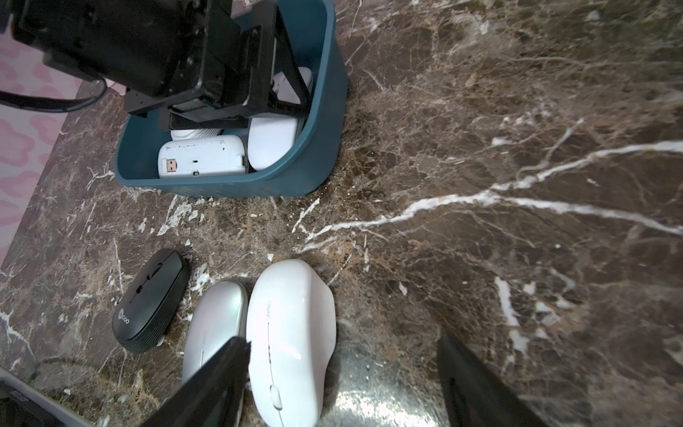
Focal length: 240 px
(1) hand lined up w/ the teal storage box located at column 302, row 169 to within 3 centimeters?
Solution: no
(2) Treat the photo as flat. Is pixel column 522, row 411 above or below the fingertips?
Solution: below
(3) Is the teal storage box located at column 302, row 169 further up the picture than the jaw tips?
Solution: yes
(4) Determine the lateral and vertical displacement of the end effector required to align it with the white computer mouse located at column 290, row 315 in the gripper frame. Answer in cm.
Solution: left 3.5 centimeters; down 4.4 centimeters
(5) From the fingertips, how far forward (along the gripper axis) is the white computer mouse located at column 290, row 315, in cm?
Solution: roughly 5.7 centimeters
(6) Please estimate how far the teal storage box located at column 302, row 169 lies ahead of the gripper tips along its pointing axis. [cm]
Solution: roughly 11.0 centimeters
